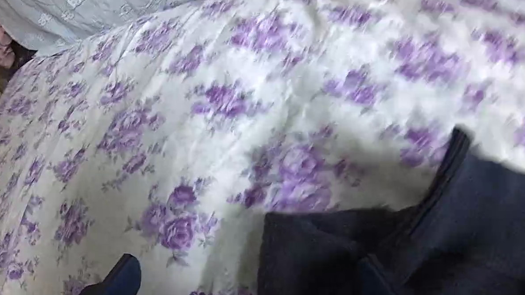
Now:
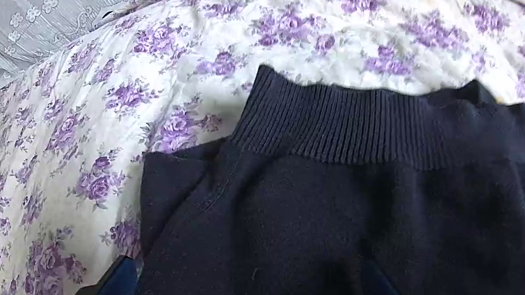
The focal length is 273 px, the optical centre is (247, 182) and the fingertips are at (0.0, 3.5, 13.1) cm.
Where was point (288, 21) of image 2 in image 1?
[431, 53]
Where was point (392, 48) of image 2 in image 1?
out of view
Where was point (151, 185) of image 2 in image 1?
[282, 270]
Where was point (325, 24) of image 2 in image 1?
[470, 68]
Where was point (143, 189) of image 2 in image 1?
[266, 269]
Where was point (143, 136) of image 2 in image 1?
[247, 166]
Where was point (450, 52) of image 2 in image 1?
out of view
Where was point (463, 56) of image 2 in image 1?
out of view
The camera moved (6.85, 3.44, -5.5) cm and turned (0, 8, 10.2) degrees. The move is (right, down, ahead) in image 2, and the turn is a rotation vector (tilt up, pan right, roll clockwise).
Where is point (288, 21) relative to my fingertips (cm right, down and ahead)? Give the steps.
In image 1: (431, 53)
Lens distortion: too large to triangulate
Depth by eye ≈ 25.1 cm
Right of the camera ≈ 4.4 cm
Down from the camera ≈ -17.1 cm
From the fingertips = (right, down, depth) − fingertips = (4.4, -17.1, 25.1) − (0.0, 3.5, 13.1) = (4.4, -20.6, 12.0) cm
If I closed now, would that point be between the fingertips? no
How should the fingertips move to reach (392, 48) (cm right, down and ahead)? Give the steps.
In image 1: out of view, so can't triangulate
Depth by eye ≈ 20.4 cm
Right of the camera ≈ 13.3 cm
Down from the camera ≈ -12.4 cm
From the fingertips = (right, down, depth) − fingertips = (13.3, -12.4, 20.4) − (0.0, 3.5, 13.1) = (13.3, -15.9, 7.3) cm
If I closed now, would that point be between the fingertips? no
